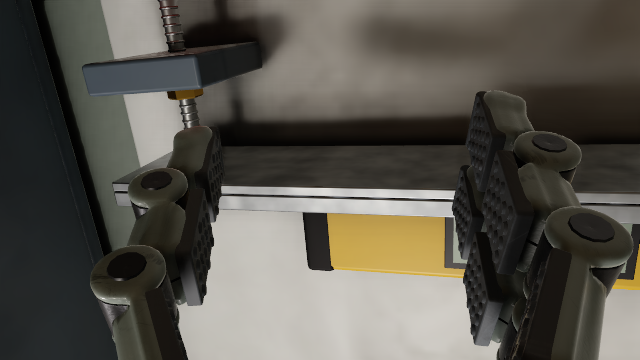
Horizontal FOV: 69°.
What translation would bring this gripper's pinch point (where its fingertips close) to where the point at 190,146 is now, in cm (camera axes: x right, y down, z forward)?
(-4.4, -0.5, -1.1)

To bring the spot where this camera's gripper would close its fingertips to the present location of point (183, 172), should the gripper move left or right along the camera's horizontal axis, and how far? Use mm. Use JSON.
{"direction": "left", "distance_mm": 44}

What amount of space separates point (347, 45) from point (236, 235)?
144 millimetres

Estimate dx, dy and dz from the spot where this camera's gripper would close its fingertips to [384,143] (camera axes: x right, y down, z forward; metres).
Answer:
(0.030, -0.015, 0.119)

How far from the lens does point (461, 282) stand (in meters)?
0.282

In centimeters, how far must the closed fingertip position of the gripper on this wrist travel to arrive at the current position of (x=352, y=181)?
6.1

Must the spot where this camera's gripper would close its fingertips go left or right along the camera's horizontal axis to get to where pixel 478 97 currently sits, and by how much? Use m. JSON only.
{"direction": "right", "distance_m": 0.039}

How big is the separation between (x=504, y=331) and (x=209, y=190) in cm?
8.4

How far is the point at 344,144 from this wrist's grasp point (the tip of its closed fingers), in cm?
12.7

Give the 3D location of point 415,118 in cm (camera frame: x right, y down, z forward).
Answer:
(5.2, -3.3, 25.6)

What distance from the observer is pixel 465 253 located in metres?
0.140

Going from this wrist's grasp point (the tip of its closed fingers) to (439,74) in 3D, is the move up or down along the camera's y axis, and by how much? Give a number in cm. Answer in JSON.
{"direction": "up", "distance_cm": 5.0}

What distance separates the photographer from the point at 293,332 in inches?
12.94

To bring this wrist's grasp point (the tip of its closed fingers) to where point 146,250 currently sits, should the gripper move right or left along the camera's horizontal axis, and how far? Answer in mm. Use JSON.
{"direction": "left", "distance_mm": 44}

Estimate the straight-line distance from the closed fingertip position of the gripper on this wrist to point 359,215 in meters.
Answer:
0.088

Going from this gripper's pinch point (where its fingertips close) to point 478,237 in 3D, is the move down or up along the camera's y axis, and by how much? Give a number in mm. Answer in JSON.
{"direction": "down", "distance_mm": 20}

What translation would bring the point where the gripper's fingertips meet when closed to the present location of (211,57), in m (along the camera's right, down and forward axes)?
(-0.055, -0.050, 0.065)

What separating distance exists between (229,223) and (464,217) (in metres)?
0.199

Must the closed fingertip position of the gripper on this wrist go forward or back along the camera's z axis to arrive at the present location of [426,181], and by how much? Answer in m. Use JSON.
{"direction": "forward", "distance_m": 0.053}

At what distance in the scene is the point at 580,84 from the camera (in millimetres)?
229
